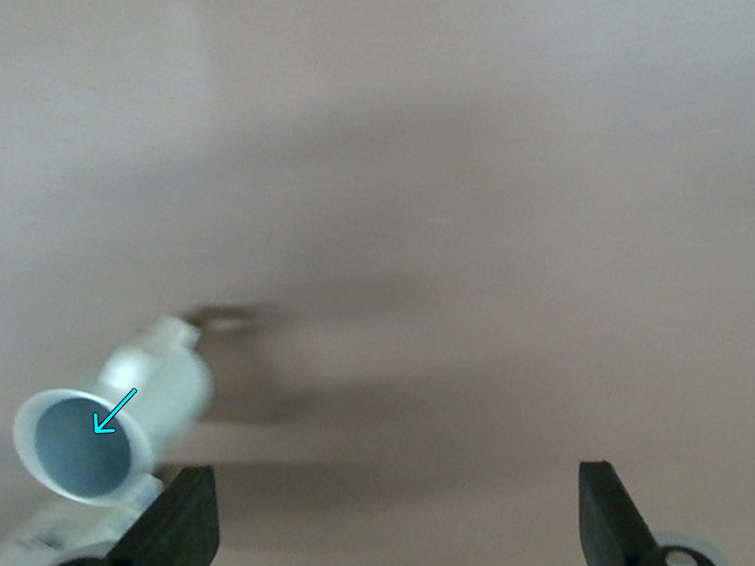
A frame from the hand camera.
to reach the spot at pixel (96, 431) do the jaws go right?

no

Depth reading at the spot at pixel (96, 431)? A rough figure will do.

41 cm

